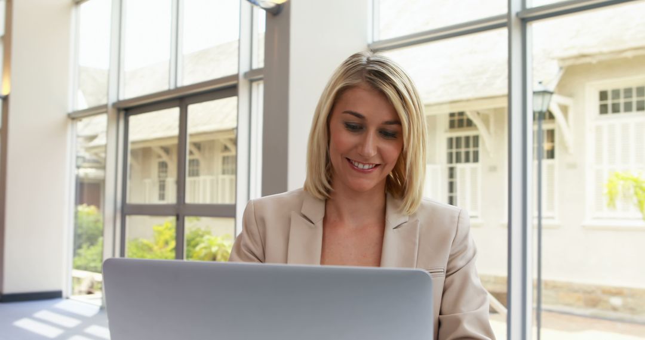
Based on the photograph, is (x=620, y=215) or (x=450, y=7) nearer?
(x=620, y=215)

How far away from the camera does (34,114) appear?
27.3 feet

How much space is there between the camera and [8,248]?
8.21m

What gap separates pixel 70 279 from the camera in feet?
27.7

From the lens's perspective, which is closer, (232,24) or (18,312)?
(232,24)

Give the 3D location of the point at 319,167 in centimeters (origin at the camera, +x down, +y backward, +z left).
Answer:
(-1, -151, 1)

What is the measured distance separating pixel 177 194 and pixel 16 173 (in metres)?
3.11

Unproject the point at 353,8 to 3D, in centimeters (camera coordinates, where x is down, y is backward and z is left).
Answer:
(-120, -462, -23)

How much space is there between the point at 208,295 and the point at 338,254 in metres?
0.71

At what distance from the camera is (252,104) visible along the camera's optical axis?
5.52 meters

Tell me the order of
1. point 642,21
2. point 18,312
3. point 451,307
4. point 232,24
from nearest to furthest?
point 451,307
point 642,21
point 232,24
point 18,312

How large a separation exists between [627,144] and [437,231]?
8.01 ft

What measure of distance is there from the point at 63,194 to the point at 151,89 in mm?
2481

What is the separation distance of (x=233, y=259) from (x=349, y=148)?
0.36 metres

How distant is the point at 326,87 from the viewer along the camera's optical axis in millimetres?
1450

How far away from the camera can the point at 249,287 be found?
0.74 metres

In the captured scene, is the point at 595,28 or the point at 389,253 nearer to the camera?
the point at 389,253

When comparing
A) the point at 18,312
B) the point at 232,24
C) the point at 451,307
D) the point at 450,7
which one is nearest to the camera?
the point at 451,307

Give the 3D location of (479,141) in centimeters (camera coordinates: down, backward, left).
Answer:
(-18, -397, -100)

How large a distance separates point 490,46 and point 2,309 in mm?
6662

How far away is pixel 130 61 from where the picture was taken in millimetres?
7484

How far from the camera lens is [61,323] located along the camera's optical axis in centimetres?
659

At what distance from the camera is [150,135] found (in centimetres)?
711
